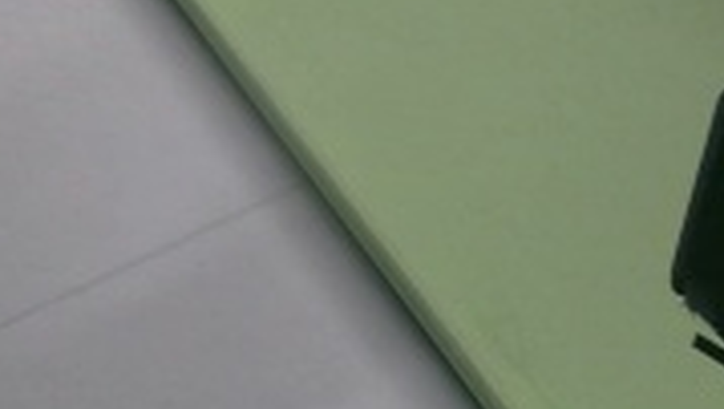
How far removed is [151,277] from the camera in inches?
7.34

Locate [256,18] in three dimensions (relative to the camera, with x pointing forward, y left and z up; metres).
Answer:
(0.234, 0.029, 0.050)

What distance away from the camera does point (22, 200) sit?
184 millimetres

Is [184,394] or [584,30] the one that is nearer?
[184,394]

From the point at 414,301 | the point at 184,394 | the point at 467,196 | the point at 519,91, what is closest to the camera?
the point at 184,394

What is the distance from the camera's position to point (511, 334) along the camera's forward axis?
21.0 cm

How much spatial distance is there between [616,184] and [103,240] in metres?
0.135

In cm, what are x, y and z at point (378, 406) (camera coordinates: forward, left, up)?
(19.0, -0.3, -4.3)

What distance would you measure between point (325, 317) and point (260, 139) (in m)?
0.048

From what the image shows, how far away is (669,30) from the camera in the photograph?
284 millimetres

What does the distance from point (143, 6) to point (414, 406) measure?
121 mm

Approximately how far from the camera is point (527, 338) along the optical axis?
0.693 feet

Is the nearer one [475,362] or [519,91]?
[475,362]

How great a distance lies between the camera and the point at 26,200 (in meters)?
0.185

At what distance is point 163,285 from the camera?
0.611 feet

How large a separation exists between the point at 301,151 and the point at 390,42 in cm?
5.3

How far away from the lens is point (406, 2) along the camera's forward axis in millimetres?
255

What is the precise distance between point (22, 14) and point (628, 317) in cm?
16.6

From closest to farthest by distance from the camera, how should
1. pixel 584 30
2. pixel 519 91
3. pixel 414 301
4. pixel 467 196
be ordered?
pixel 414 301 < pixel 467 196 < pixel 519 91 < pixel 584 30

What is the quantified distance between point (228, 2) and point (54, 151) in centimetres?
6.7

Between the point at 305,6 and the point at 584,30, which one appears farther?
the point at 584,30

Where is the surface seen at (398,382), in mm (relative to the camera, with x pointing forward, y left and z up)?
(195, -7, -38)

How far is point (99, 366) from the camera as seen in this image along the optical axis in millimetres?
172
